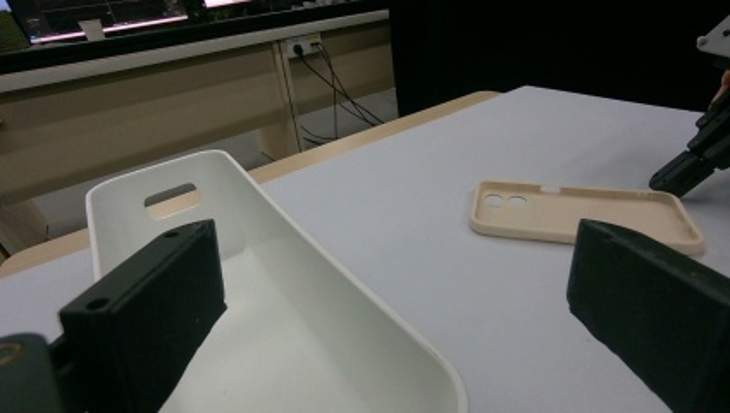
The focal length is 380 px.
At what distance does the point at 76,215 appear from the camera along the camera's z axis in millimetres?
2061

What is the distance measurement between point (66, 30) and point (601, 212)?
2071 millimetres

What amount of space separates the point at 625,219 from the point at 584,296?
29.1 centimetres

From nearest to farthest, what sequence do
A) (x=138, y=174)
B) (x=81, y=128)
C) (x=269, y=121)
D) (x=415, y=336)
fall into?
1. (x=415, y=336)
2. (x=138, y=174)
3. (x=81, y=128)
4. (x=269, y=121)

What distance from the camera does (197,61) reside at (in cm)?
153.7

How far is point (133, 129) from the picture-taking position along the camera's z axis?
60.02 inches

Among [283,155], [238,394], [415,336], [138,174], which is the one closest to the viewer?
[415,336]

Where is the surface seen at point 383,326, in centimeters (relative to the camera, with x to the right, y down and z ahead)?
(0.7, 4.7, 14.7)

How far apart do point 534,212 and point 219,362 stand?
0.946ft

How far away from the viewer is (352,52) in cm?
184.6

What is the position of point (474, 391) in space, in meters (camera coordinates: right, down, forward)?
(0.060, 0.101, 0.204)

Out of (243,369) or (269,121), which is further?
(269,121)

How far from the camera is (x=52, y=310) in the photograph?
0.303 m

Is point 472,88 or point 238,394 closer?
point 238,394

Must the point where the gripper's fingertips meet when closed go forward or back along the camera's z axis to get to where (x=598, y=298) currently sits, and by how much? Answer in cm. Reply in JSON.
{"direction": "back", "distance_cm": 3.1}

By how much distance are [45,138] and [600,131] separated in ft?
5.715

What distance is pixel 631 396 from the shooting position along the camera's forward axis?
194 millimetres

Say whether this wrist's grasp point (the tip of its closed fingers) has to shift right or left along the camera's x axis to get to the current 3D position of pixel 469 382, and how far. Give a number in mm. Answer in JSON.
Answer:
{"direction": "right", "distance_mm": 49}

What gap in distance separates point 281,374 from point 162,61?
1.569 metres

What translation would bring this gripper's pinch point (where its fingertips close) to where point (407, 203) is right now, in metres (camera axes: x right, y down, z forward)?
(0.033, -0.011, 0.267)

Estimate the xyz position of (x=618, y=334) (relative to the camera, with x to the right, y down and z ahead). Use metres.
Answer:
(0.053, 0.027, 0.078)

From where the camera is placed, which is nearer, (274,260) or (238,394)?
(238,394)

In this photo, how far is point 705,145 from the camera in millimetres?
319

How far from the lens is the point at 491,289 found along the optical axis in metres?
0.269

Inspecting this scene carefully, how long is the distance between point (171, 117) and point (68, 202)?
3.819 ft

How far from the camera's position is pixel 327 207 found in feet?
1.284

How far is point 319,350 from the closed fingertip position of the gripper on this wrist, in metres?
0.154
